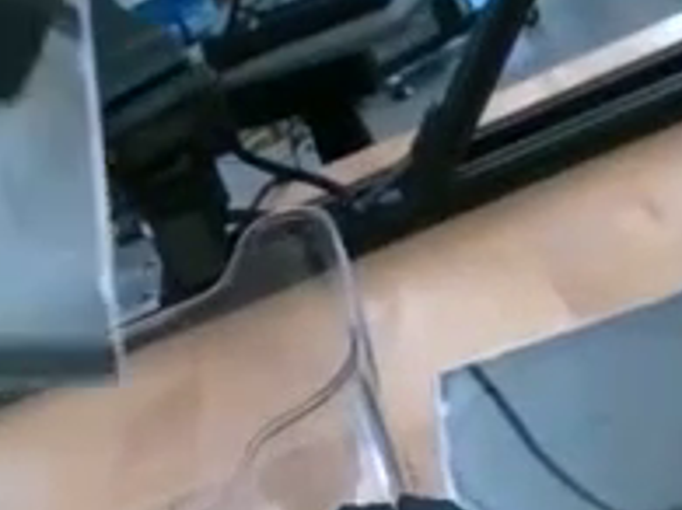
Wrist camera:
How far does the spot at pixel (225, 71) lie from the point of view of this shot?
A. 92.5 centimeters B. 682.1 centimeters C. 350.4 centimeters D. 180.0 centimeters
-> A.
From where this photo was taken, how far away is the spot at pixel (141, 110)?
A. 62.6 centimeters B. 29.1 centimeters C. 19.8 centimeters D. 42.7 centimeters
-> A.
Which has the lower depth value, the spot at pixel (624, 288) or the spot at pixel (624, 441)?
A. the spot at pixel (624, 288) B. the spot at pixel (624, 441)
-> B.
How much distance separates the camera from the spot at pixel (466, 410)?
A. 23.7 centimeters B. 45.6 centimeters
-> B.
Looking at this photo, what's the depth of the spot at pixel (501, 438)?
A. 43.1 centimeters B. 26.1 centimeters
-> A.
